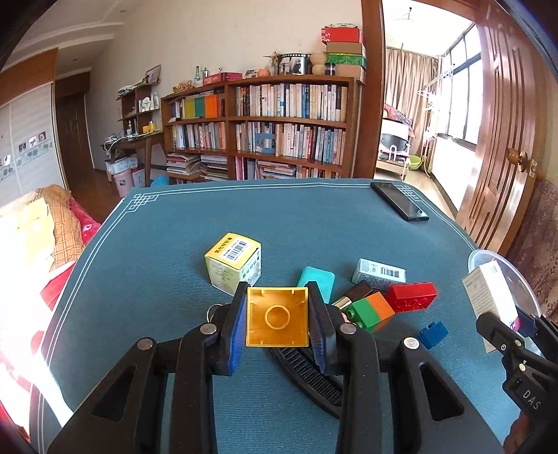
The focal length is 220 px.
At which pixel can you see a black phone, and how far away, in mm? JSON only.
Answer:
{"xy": [399, 202], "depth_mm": 421}

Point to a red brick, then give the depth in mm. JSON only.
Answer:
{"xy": [413, 297], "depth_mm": 194}

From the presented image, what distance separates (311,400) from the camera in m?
0.141

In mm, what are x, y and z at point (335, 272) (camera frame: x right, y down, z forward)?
(77, 50, 264)

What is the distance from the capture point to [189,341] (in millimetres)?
66

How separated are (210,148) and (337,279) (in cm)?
157.9

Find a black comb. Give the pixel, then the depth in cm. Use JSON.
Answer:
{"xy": [307, 376], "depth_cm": 15.0}

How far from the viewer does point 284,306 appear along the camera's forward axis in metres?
0.103

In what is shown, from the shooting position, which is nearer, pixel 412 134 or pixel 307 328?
pixel 307 328

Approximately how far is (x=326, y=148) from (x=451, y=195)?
260.6cm

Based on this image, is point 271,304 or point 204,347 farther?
point 271,304

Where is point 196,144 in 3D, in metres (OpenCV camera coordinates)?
(-0.660, -0.736, 1.592)

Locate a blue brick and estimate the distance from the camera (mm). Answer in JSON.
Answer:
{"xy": [432, 334], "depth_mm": 153}

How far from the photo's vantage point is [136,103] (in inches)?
65.27

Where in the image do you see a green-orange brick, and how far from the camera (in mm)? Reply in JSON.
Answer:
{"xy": [371, 311], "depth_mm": 184}

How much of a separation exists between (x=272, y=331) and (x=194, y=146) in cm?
182.5

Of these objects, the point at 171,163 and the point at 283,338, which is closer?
the point at 283,338

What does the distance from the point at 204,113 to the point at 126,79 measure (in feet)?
6.250

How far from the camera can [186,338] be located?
0.067 metres

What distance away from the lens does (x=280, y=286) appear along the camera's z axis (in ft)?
0.806

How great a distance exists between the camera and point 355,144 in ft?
3.818

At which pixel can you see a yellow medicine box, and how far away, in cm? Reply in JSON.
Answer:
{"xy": [233, 262], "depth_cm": 20.4}

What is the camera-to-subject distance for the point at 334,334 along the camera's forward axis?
0.071m
